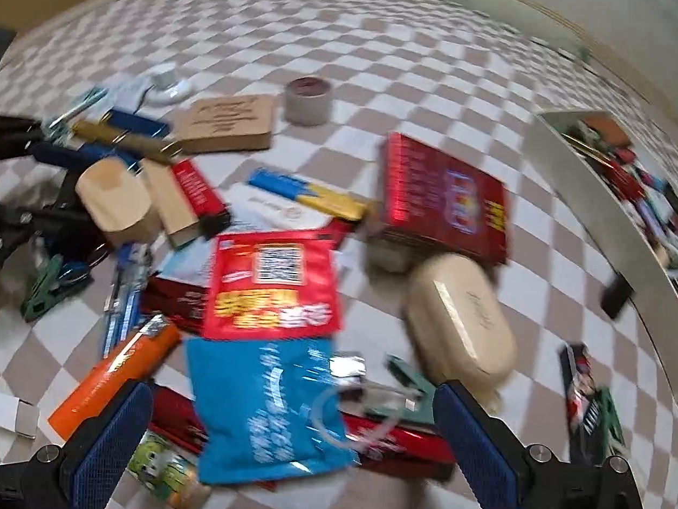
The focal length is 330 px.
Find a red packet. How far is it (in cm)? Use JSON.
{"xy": [273, 288], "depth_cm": 16.1}
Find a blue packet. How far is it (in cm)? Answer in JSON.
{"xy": [270, 407], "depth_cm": 12.7}
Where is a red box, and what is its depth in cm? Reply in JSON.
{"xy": [443, 196], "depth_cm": 15.9}
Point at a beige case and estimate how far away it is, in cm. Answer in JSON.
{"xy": [459, 320], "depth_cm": 13.5}
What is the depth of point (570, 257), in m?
0.197
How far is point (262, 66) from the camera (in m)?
0.318
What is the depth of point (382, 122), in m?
0.260
